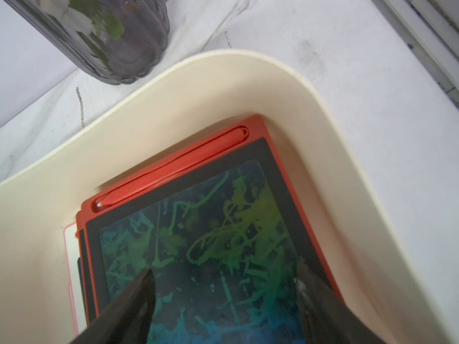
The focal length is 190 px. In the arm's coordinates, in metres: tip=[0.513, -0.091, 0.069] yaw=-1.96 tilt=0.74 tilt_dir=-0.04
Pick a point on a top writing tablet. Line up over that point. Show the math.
Top writing tablet: pixel (203, 252)
Spot straight below the gripper: (231, 270)
Offset right in the picture ≈ -0.017 m
Offset up in the picture ≈ 0.008 m
Picture right, in the arm's axes = (cos(yaw), sin(yaw)) = (cos(-1.96), sin(-1.96)) = (-0.379, -0.925)
Picture up, in the arm's axes = (-sin(yaw), cos(yaw)) = (0.925, -0.379)
Move = offset right × picture right + offset up × picture up = -0.017 × (-0.379, -0.925) + 0.008 × (0.925, -0.379) = (0.014, 0.013) m
Target = tip + move = (0.513, -0.091) + (0.014, 0.013) = (0.527, -0.078) m
Length of the move = √(0.014² + 0.013²) = 0.019 m
Lined up before moving (within 0.02 m)? 0.019 < 0.02, so yes
